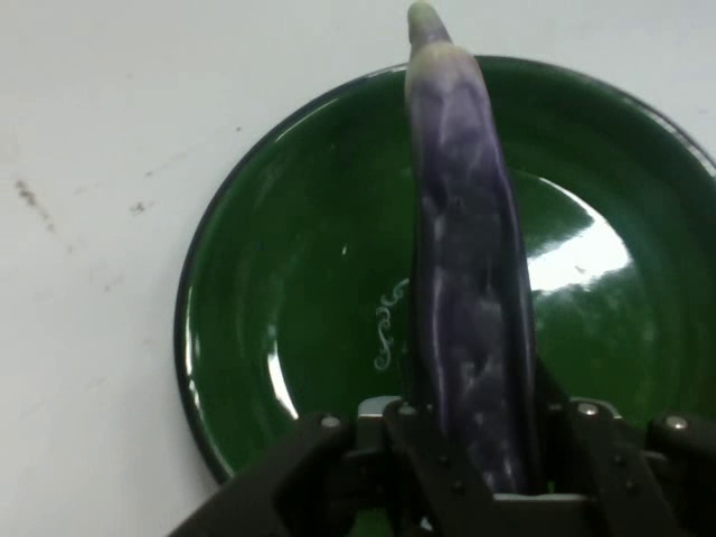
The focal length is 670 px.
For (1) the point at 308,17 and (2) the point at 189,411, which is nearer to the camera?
(2) the point at 189,411

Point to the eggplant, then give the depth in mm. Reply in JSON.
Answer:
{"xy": [465, 258], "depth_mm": 163}

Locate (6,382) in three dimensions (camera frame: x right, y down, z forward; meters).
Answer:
(-0.159, 0.052, 0.308)

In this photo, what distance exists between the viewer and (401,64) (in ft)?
1.063

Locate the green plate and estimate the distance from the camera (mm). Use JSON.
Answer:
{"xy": [280, 290], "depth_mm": 301}

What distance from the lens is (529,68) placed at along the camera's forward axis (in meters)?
0.291

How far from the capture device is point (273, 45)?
0.358 meters

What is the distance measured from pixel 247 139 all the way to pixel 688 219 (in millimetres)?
204

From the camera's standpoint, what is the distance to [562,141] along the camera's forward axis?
0.300m

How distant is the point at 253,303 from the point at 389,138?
0.322 feet

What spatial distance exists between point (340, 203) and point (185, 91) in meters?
0.111

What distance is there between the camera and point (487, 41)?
1.119 ft

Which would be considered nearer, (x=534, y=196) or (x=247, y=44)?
(x=534, y=196)

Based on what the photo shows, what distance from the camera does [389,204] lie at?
312 millimetres

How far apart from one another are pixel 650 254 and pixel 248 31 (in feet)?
0.757

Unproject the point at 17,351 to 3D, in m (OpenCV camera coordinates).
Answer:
(-0.156, 0.039, 0.313)

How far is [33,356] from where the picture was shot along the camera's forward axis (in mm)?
311

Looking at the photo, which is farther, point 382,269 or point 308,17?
point 308,17

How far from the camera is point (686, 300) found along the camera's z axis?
27.4 cm
